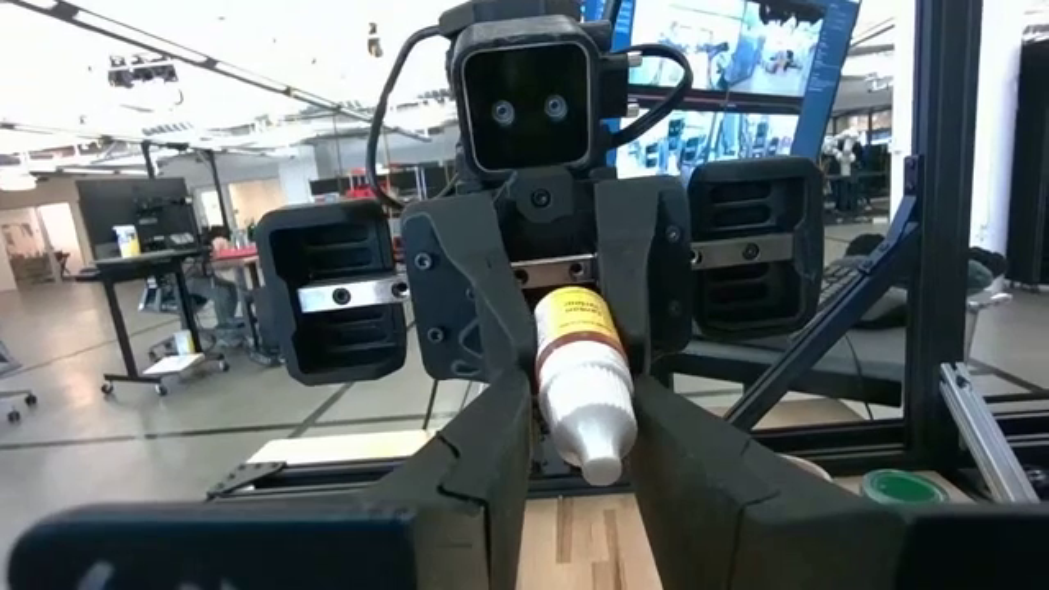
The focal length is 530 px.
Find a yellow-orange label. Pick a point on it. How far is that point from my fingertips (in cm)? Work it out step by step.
Where the fingertips would meet: at (578, 392), depth ≈ 11.0 cm
Yellow-orange label: at (574, 312), depth ≈ 10.8 cm
Ahead = object depth - fingertip depth = 10.8 - 11.0 = -0.2 cm
Right of the fingertips ≈ -0.1 cm
Down from the fingertips ≈ -1.7 cm
Total distance = sqrt(ahead^2 + right^2 + down^2) = sqrt((-0.2)^2 + (-0.1)^2 + (-1.7)^2) = 1.7 cm
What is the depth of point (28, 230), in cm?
473.2
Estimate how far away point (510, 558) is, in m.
0.083
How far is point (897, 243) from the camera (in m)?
0.460
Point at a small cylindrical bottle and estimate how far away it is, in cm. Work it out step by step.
Position in the image: (581, 359)
Edge pixels: (540, 392), (631, 380)
Size in pixels = sqrt((631 - 540)^2 + (392 - 380)^2) = 92 px
True size ≈ 1.6 cm
Depth = focal length * true size / size in pixels = 530 * 1.6 / 92 = 9.2 cm
